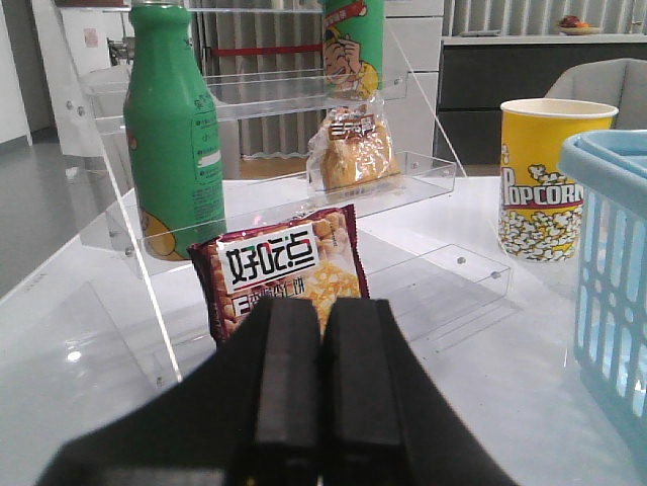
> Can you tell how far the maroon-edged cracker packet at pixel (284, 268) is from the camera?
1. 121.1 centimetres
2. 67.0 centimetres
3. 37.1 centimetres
3.
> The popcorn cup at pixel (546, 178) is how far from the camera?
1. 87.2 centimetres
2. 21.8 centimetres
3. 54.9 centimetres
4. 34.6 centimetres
3.
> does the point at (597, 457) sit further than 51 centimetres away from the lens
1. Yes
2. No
2.
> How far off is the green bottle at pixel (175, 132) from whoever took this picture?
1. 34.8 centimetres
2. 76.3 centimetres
1.
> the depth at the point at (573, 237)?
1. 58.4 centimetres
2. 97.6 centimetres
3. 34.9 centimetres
1.
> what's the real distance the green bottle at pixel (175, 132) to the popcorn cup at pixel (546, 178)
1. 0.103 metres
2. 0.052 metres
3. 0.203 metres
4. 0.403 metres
4.
